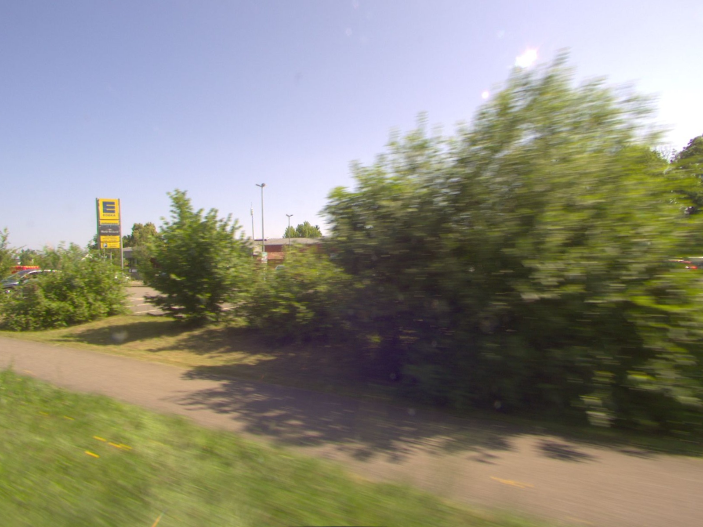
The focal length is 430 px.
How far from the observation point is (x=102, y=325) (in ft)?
42.4

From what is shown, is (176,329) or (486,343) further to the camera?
(176,329)

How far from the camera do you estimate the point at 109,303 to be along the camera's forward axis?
48.5 feet

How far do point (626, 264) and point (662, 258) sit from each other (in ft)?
1.18

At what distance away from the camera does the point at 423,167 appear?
227 inches

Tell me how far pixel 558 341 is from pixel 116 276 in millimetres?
14848

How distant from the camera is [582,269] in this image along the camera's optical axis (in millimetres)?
4474

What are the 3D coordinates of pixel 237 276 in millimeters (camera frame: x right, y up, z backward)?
(-2644, -282, -9852)

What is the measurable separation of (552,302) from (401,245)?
9.17ft

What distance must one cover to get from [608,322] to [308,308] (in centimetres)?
590

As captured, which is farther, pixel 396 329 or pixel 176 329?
pixel 176 329

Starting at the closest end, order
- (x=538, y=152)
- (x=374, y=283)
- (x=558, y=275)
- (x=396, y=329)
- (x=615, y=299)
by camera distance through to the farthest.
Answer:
(x=615, y=299) < (x=538, y=152) < (x=558, y=275) < (x=396, y=329) < (x=374, y=283)

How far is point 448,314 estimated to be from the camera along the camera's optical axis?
5.65 m

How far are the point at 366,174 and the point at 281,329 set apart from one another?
148 inches

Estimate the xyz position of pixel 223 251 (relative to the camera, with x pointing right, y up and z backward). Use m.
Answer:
(-3.45, 0.30, -11.49)

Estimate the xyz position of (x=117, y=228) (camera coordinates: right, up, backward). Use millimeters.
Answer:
(-22591, 3226, -40849)

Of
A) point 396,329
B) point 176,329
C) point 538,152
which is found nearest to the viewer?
point 538,152

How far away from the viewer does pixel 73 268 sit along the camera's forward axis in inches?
557

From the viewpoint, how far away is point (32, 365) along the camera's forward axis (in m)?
7.39

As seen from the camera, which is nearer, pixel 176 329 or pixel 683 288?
pixel 683 288

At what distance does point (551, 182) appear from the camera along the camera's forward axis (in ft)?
16.0

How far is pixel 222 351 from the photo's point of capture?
908 cm

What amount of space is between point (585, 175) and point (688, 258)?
74.3 inches
